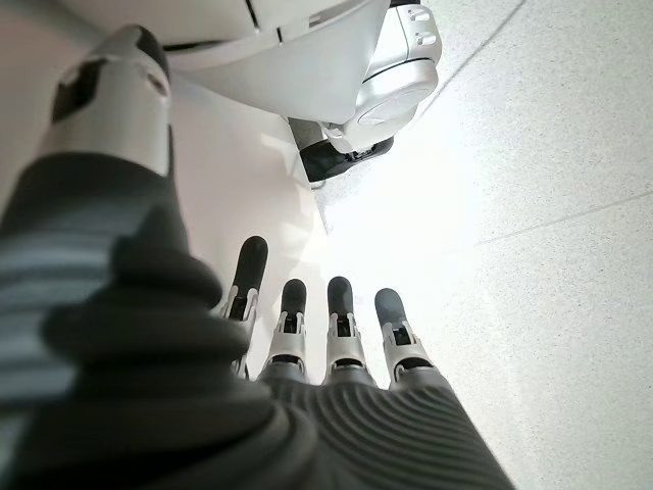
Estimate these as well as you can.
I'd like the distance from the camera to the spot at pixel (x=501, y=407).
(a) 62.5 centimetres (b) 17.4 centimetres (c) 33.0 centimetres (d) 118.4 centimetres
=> a
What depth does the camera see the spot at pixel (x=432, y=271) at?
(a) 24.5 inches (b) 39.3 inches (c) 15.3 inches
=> a
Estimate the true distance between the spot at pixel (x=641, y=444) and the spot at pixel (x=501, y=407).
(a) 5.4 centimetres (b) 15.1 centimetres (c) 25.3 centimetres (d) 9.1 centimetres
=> c
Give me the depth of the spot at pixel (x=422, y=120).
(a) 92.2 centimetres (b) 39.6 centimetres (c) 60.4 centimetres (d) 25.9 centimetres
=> c
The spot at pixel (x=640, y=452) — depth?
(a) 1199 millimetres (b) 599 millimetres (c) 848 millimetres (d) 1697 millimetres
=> b
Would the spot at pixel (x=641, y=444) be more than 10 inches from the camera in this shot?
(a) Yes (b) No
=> a
